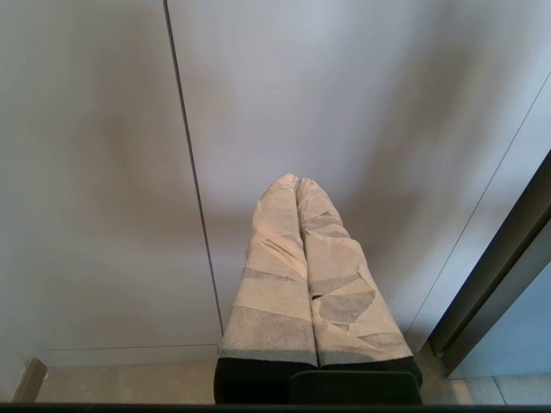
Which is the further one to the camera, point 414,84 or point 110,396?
point 110,396

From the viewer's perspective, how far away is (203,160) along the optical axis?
517mm

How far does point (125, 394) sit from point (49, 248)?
521mm

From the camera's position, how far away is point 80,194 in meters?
0.54

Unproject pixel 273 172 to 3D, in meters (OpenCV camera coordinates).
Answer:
(-0.004, -0.049, 0.545)

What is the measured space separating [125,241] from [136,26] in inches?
14.13

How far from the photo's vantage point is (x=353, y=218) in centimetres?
63.1

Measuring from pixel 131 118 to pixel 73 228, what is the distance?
0.24 m

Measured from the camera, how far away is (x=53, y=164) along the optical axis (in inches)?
19.51

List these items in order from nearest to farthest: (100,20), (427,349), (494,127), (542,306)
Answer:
(100,20), (494,127), (542,306), (427,349)

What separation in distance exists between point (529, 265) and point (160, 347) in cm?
81.0

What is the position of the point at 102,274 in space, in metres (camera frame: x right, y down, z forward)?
(-0.323, 0.127, 0.679)

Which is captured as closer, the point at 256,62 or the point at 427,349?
the point at 256,62

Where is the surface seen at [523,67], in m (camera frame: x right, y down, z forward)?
(0.302, -0.170, 0.464)

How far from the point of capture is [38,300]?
720 mm

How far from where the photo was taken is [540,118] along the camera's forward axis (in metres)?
0.52

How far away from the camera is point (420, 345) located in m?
1.02

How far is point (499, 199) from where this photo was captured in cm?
62.8

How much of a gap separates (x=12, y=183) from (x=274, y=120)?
0.38 metres

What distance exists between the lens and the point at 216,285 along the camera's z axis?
2.427 feet

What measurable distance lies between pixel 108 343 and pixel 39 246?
1.254 ft

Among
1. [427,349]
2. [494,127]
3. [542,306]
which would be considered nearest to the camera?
[494,127]
